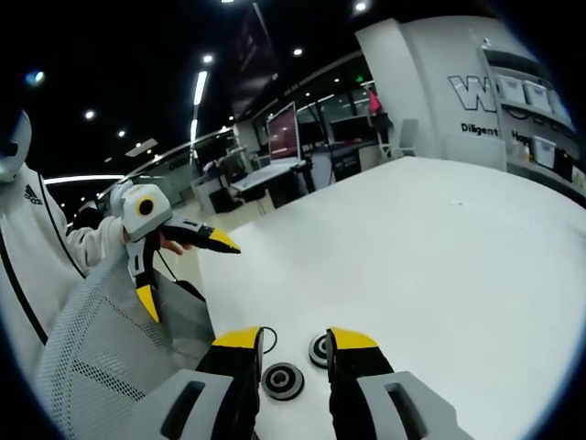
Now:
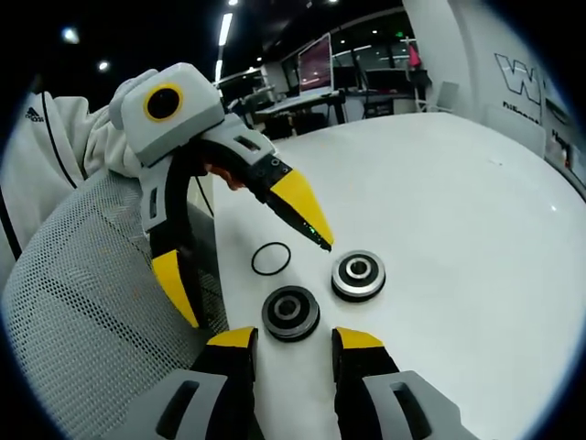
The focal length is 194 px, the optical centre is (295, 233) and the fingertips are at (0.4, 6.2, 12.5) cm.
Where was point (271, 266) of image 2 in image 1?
[263, 346]
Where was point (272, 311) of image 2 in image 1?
[268, 381]
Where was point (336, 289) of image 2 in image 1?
[314, 362]
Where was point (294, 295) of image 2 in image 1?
[283, 369]
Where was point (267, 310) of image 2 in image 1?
[265, 380]
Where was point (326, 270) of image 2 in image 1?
[306, 347]
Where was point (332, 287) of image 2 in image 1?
[312, 360]
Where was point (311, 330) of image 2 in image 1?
[298, 391]
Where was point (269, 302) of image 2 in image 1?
[266, 376]
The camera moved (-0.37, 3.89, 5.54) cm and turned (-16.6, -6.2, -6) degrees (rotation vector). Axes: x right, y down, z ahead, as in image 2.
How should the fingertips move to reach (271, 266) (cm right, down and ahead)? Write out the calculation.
Match in image 1: (263, 346)
Lens distortion: too large to triangulate
Depth by eye ≈ 19.0 cm
Right of the camera = (x - centre x) · depth / focal length = (271 - 295) · 19.0 / 194 = -2.4 cm
Down from the camera = (y - centre y) · depth / focal length = (266 - 233) · 19.0 / 194 = 3.2 cm
Offset = (right, down, depth) - fingertips = (-2.4, 3.2, 19.0) - (0.4, 6.2, 12.5) = (-2.8, -3.0, 6.5) cm
Would closing now pinch that exact spot? no
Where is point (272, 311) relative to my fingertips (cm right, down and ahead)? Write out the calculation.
Match in image 1: (268, 381)
Lens distortion: too large to triangulate
Depth by eye ≈ 13.2 cm
Right of the camera ≈ -1.7 cm
Down from the camera ≈ 5.6 cm
Offset = (right, down, depth) - fingertips = (-1.7, 5.6, 13.2) - (0.4, 6.2, 12.5) = (-2.1, -0.6, 0.7) cm
Would closing now pinch that exact spot? maybe
